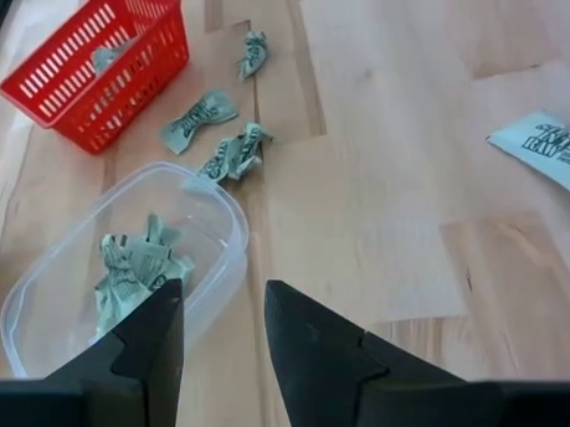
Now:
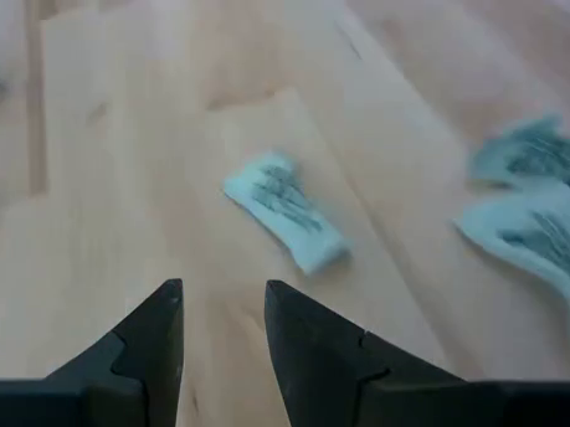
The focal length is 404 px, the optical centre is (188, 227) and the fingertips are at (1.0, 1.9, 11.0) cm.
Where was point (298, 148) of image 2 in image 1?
[566, 111]
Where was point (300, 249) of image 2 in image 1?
out of view
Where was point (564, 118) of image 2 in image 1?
out of view
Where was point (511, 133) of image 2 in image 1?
out of view
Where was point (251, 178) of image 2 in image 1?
[521, 131]
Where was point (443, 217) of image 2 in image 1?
out of view
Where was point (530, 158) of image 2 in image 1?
out of view
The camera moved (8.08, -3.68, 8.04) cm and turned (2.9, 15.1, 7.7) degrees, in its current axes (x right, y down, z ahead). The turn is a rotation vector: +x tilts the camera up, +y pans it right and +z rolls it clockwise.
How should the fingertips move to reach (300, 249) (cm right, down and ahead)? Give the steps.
In image 1: out of view, so can't triangulate
Estimated depth: about 14.2 cm
Right of the camera = (x - centre x) * depth / focal length = (300 - 188) * 14.2 / 404 = 3.9 cm
Down from the camera = (y - centre y) * depth / focal length = (249 - 227) * 14.2 / 404 = 0.8 cm
Offset = (right, down, depth) - fingertips = (3.9, 0.8, 14.2) - (1.0, 1.9, 11.0) = (2.9, -1.1, 3.2) cm
If I closed now, would that point be between the fingertips? no
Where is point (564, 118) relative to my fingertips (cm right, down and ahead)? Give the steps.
In image 1: out of view, so can't triangulate
Estimated depth: about 15.5 cm
Right of the camera: about 14.6 cm
Down from the camera: about -4.2 cm
Offset = (right, down, depth) - fingertips = (14.6, -4.2, 15.5) - (1.0, 1.9, 11.0) = (13.6, -6.1, 4.5) cm
If I closed now, would that point be between the fingertips? no
